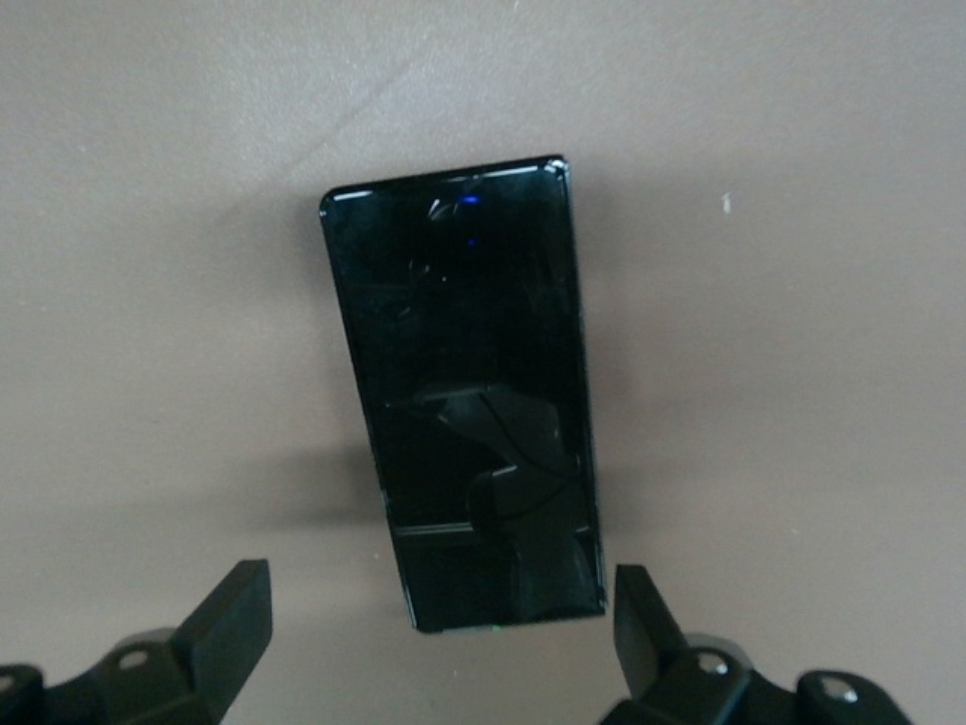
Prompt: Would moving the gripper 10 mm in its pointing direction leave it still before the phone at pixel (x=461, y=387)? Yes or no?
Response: Yes

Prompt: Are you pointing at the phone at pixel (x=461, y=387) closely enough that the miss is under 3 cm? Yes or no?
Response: No

